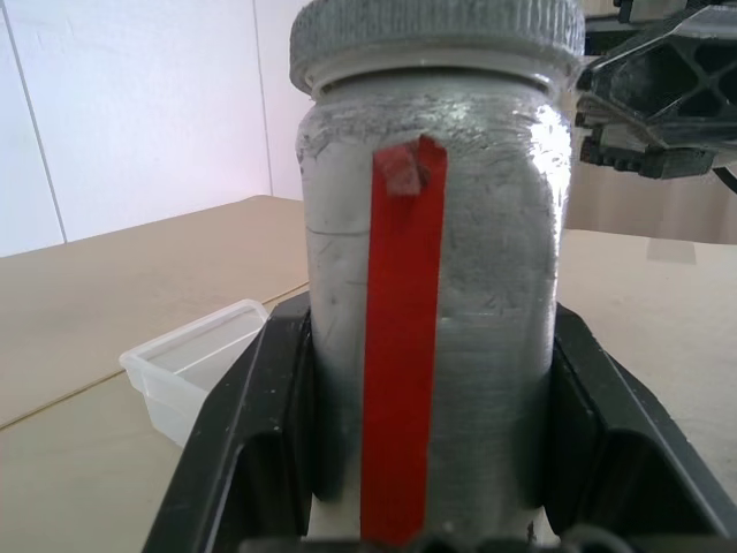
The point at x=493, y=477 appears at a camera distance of 2.6 in.
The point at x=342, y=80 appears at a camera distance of 2.5 in.
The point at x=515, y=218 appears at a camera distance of 2.4 in.
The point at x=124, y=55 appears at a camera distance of 27.5 in.
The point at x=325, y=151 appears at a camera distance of 2.5 in.
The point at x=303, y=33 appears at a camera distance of 2.6 in.
